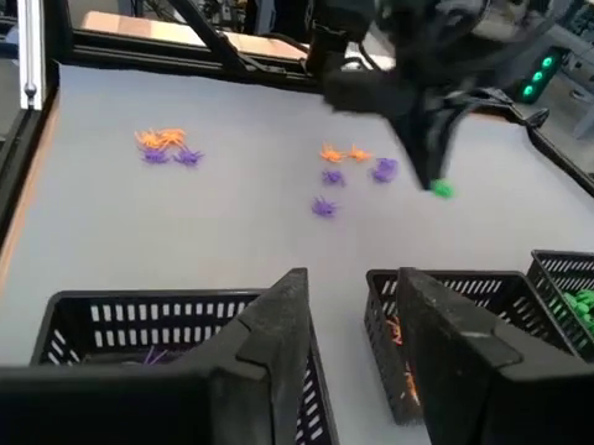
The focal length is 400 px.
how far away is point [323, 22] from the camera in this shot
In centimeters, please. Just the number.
55.4
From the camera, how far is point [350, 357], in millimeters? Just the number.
315
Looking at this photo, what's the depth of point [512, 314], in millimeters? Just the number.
348
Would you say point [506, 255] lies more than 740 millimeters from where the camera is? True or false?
False.
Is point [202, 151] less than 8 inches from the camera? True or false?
False.
